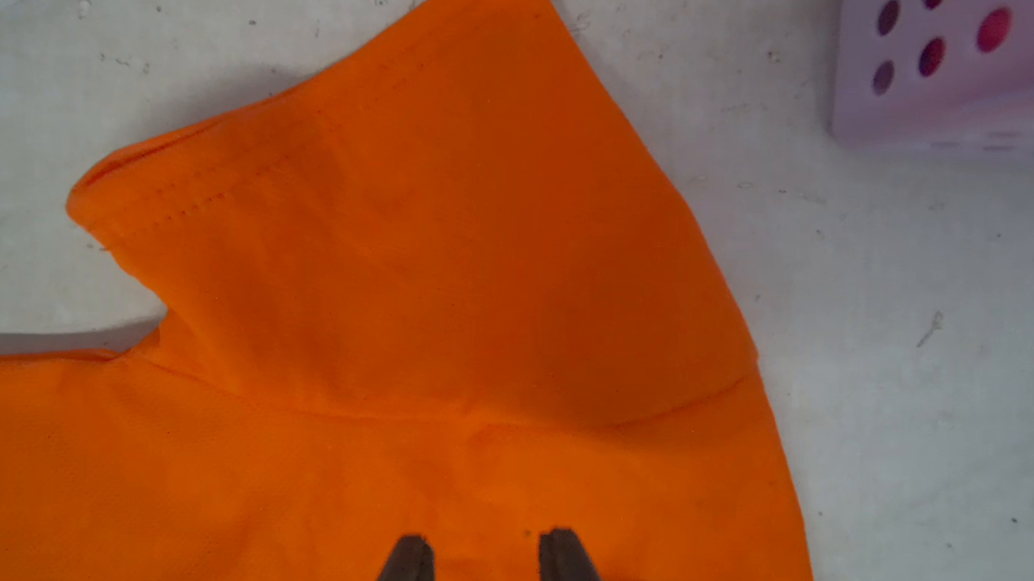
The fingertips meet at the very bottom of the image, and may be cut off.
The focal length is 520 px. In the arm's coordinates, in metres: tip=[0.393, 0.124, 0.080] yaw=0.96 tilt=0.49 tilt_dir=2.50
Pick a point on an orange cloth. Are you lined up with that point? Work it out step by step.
Orange cloth: pixel (76, 540)
Where the gripper would land: (484, 454)
Offset right in the picture ≈ -0.122 m
Offset up in the picture ≈ -0.024 m
Picture right, in the arm's axes = (cos(yaw), sin(yaw)) = (cos(0.96), sin(0.96)) = (0.574, 0.819)
Picture up, in the arm's axes = (-sin(yaw), cos(yaw)) = (-0.819, 0.574)
Move = offset right * picture right + offset up * picture up = -0.122 * (0.574, 0.819) + (-0.024) * (-0.819, 0.574) = (-0.050, -0.114) m
Target = tip + move = (0.393, 0.124) + (-0.050, -0.114) = (0.343, 0.010) m
Length of the move = sqrt((-0.050)^2 + (-0.114)^2) = 0.124 m
Lined up (within 0.02 m)? 0.124 >= 0.02, so no
